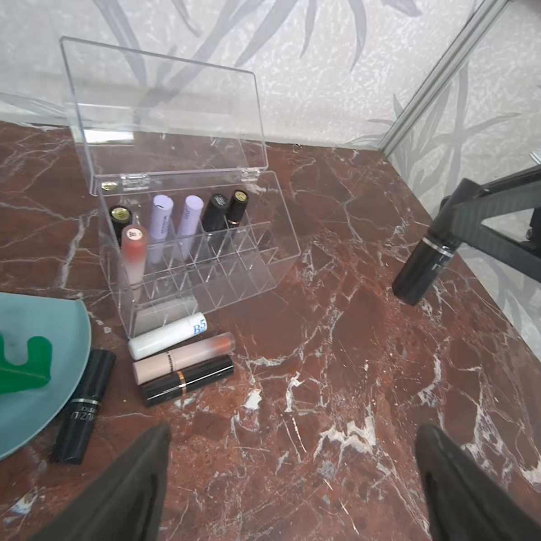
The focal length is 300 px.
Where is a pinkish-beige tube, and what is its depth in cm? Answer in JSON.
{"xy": [216, 346], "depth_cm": 29.6}
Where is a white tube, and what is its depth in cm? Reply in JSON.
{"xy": [164, 336], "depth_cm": 27.8}
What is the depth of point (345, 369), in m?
0.370
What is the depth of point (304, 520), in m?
0.266
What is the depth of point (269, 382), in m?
0.318
